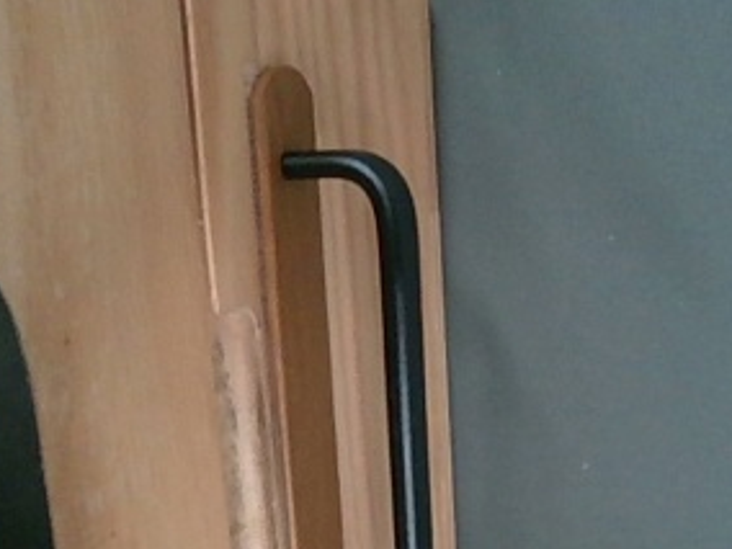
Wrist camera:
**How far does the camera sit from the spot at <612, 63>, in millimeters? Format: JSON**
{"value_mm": 352}

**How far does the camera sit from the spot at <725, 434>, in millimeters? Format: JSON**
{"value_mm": 355}

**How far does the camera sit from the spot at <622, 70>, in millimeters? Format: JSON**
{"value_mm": 352}

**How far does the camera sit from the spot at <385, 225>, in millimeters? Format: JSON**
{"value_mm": 258}

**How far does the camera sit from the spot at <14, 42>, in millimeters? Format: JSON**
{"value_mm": 174}

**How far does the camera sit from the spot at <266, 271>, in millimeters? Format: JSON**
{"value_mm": 256}

